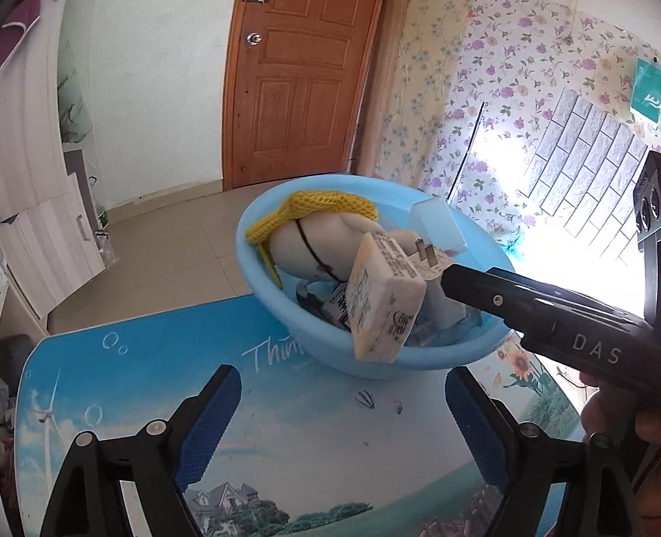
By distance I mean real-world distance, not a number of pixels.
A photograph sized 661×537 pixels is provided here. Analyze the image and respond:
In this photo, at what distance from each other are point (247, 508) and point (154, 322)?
19.3 centimetres

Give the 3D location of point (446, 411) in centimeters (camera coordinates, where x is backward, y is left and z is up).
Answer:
(-21.5, -10.2, -12.4)

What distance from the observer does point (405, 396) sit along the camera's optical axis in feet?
0.736

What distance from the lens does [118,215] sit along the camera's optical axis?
3.988 feet

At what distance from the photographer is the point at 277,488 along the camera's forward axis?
0.503 feet

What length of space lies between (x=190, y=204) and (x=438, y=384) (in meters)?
1.546

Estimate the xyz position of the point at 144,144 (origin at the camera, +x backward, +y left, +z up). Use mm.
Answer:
(-1112, 924, 630)

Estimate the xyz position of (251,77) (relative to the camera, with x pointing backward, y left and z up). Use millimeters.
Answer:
(-1215, 417, 995)

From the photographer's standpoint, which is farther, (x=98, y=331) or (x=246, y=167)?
(x=246, y=167)

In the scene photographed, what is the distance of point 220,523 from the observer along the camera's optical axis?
0.124 metres

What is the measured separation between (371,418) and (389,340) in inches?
4.57

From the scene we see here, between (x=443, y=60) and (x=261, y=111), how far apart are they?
103.6cm

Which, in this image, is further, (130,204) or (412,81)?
(412,81)

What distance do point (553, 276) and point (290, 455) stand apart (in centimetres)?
140.6

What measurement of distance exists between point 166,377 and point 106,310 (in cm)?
95.0

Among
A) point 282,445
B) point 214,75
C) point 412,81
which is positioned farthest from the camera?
point 412,81

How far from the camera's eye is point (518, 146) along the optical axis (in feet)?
3.413

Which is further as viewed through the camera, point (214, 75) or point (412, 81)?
point (412, 81)

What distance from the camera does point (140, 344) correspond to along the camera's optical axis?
224mm

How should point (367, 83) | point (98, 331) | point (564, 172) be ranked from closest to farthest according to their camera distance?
point (98, 331)
point (564, 172)
point (367, 83)

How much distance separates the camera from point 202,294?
3.211 feet

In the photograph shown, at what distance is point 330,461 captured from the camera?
0.570 ft

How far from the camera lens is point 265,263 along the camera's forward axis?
0.672 ft
